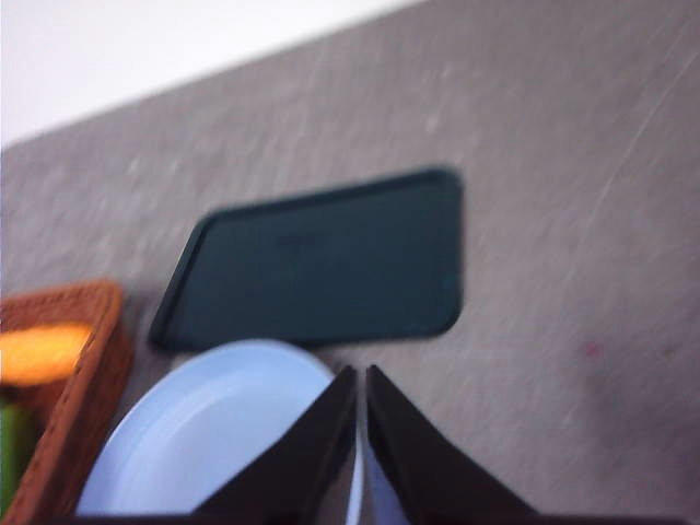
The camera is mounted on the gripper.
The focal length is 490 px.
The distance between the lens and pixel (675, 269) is 29.3 centimetres.
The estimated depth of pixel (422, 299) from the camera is 34.2 centimetres.
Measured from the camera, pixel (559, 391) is 27.6 centimetres away.
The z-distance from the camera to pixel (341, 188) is 44.9 centimetres.
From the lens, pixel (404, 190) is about 41.7 centimetres away.
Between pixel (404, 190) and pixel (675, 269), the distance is 20.4 centimetres.
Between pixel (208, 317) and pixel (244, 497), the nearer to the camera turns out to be pixel (244, 497).
